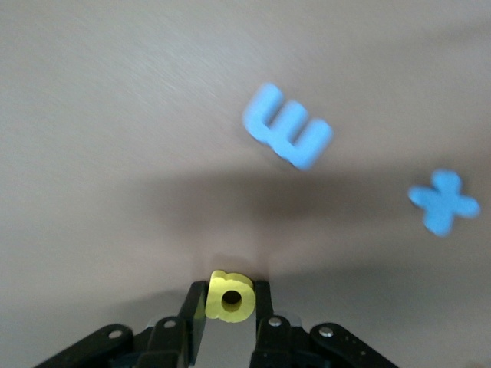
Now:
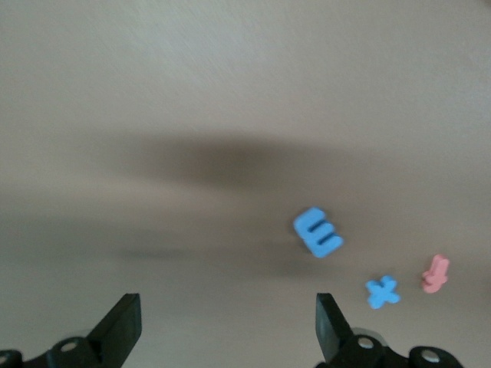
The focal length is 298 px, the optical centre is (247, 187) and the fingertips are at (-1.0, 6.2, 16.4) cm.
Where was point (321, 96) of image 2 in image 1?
out of view
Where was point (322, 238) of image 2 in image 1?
[293, 130]
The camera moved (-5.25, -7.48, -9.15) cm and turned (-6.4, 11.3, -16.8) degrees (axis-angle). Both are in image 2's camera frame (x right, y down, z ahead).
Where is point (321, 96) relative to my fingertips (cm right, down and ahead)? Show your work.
In image 1: out of view, so can't triangulate
Depth ≈ 19.9 cm
Right of the camera = (x - centre x) * depth / focal length = (321 - 247) * 19.9 / 298 = 4.9 cm
Down from the camera = (y - centre y) * depth / focal length = (96 - 187) * 19.9 / 298 = -6.1 cm
From the fingertips = (right, down, depth) - fingertips = (4.9, -6.1, 19.9) - (-1.0, 6.2, 16.4) = (5.9, -12.3, 3.5) cm
If I closed now, would that point be between the fingertips? no
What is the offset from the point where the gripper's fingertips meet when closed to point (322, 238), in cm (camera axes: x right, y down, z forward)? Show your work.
In image 1: (293, 130)
Lens distortion: small
Without the rotation = (293, 130) rotated by (6.4, -11.3, 16.8) degrees = (255, 104)
Shift in y = 104 - 238 = -134 px
Pixels from centre = 104 - 187 = -83 px
Depth = (focal length * move down - pixels from centre * move ahead) / shift = (298 * (-7.48) - (-83) * (-9.15)) / (-134) = (-2229.04 - 759.45) / (-134) = -2988.49 / (-134) = 22.3 cm
Right of the camera = (x - centre x) * depth / focal length = (322 - 247) * 22.3 / 298 = 5.6 cm
Down from the camera = (y - centre y) * depth / focal length = (238 - 187) * 22.3 / 298 = 3.8 cm
From the fingertips = (right, down, depth) - fingertips = (5.6, 3.8, 22.3) - (-1.0, 6.2, 16.4) = (6.6, -2.4, 5.9) cm
If I closed now, would that point be between the fingertips? no
